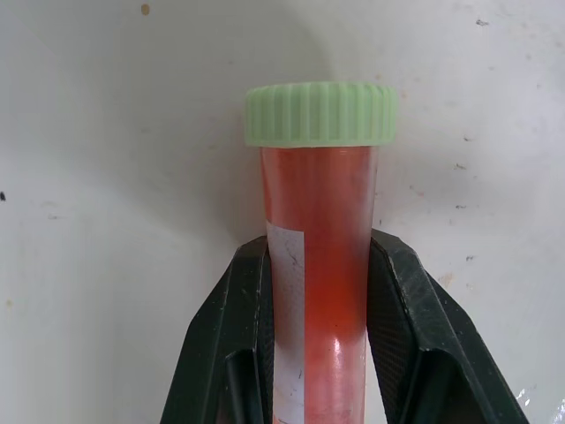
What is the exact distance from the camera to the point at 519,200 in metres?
0.102

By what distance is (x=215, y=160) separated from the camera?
9.7cm

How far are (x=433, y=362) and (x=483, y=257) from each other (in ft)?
0.204

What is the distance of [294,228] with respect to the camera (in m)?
0.076

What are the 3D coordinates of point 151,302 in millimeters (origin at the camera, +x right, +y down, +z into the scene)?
(-43, 29, 111)

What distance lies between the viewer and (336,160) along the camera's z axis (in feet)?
0.233

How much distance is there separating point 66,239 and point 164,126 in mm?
49

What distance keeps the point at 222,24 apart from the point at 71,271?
0.088m

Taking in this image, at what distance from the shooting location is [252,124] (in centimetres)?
7.4

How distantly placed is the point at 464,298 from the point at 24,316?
14.7 centimetres

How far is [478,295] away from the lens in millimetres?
111

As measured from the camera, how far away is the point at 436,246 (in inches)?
4.17

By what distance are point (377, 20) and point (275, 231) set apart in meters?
0.060

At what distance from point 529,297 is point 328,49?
10.0 centimetres

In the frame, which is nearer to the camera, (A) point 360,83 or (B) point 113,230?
(A) point 360,83

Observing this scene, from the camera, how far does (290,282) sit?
0.260ft

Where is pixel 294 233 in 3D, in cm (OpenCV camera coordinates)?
(0.2, 0.4, 7.6)

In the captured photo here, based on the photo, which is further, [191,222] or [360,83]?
[191,222]

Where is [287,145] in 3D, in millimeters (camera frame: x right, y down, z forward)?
(1, -14, 69)

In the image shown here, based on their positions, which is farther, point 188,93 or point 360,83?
point 188,93

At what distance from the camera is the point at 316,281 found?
77mm
